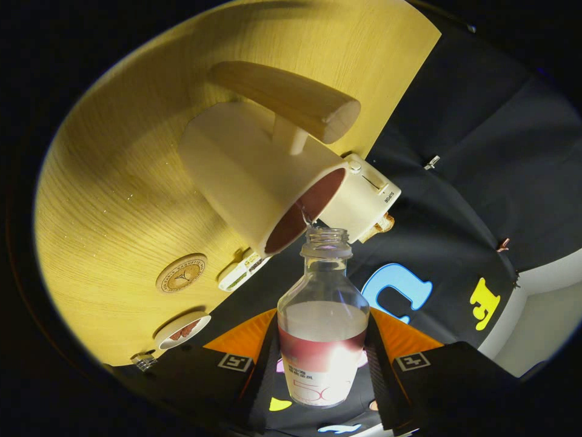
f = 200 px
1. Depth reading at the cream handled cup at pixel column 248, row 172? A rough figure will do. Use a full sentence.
The z-distance from the camera to the cream handled cup at pixel column 248, row 172 is 92 mm.
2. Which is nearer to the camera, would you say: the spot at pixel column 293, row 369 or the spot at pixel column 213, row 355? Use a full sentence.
Of the two, the spot at pixel column 293, row 369 and the spot at pixel column 213, row 355, the one nearest the camera is the spot at pixel column 213, row 355.
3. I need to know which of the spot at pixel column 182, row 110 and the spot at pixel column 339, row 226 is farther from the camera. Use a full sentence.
Seen from the camera, of the spot at pixel column 182, row 110 and the spot at pixel column 339, row 226 the further one is the spot at pixel column 339, row 226.
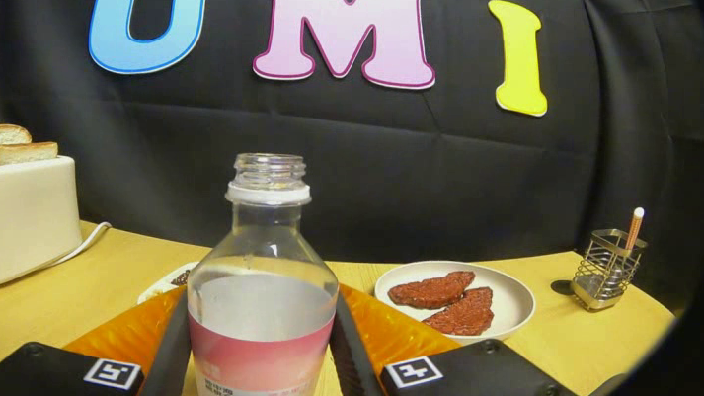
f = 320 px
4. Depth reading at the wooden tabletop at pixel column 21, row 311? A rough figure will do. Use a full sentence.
The z-distance from the camera to the wooden tabletop at pixel column 21, row 311 is 174 mm.
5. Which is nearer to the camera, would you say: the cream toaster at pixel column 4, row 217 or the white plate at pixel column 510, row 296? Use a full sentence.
Of the two, the cream toaster at pixel column 4, row 217 and the white plate at pixel column 510, row 296, the one nearest the camera is the cream toaster.
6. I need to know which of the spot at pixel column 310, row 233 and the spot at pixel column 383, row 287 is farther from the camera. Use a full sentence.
Seen from the camera, of the spot at pixel column 310, row 233 and the spot at pixel column 383, row 287 the further one is the spot at pixel column 310, row 233.
